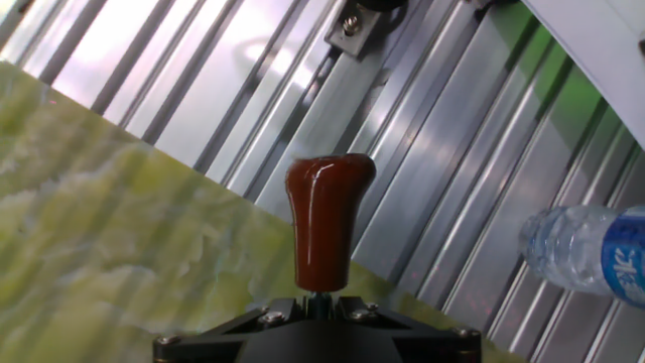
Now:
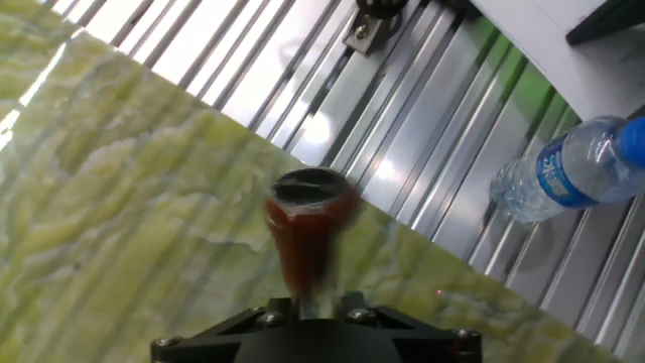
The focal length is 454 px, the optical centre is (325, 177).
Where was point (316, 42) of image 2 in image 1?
[289, 40]
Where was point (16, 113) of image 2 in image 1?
out of view
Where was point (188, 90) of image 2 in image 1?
[107, 115]
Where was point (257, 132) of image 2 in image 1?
[208, 174]
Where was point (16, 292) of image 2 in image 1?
out of view
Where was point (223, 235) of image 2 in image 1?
[167, 321]
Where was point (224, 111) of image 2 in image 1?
[158, 146]
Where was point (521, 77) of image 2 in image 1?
[564, 85]
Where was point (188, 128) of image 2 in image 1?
[109, 172]
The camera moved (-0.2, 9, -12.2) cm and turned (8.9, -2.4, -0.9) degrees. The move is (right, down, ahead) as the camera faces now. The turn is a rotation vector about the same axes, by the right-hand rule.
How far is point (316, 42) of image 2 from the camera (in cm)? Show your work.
In image 1: (289, 40)
Lens distortion: small
With the camera's turn undone = (289, 40) rotated by (-8.9, 2.4, 0.9) degrees = (311, 114)
Disparity in y = 114 - 42 = 72 px
Pixels from centre = 114 - 177 = -63 px
Depth = (focal length · move down - pixels from centre · move ahead) / disparity = (454 · 9 - (-63) · (-12.2)) / 72 = (4086 - 768.6) / 72 = 3317.4 / 72 = 46.1 cm
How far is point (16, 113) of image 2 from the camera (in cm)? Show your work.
In image 1: out of view, so can't triangulate
Depth ≈ 42.8 cm
